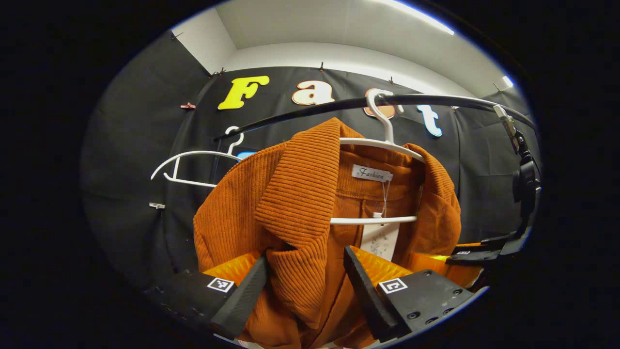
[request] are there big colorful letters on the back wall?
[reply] yes, there are colorful letters up on the dark backdrop.
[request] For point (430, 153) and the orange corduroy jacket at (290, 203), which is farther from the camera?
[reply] point (430, 153)
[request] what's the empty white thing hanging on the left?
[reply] a clothes hanger
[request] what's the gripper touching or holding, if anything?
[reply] looks like the corduroy garment
